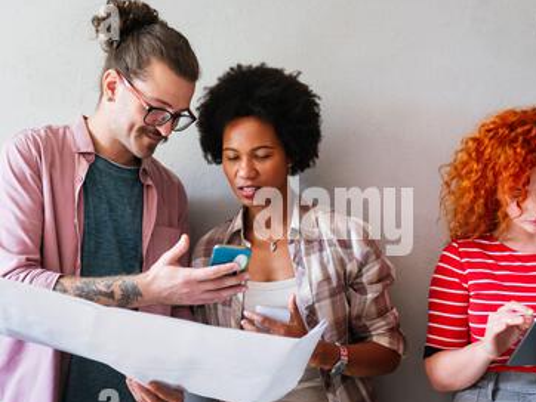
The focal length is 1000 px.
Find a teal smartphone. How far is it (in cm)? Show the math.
Location: (231, 256)
Edges: (212, 254), (249, 257)
Size in the image = √((249 − 212)² + (257 − 254)²) = 37 px
Real size ≈ 6.7 cm
Distance = focal length × real size ÷ size in the image = 1000 × 6.7 ÷ 37 = 181.1 cm
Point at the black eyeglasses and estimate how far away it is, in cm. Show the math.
Location: (160, 113)
Edges: (116, 70), (188, 127)
Size in the image = √((188 − 116)² + (127 − 70)²) = 92 px
Real size ≈ 18.3 cm
Distance = focal length × real size ÷ size in the image = 1000 × 18.3 ÷ 92 = 198.9 cm
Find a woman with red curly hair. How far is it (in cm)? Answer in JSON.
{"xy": [529, 280], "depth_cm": 204.0}
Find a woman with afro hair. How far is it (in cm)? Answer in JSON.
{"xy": [295, 263], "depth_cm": 209.2}
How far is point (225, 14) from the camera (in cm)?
230.5
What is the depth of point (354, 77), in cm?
231.1
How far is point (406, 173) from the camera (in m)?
2.315
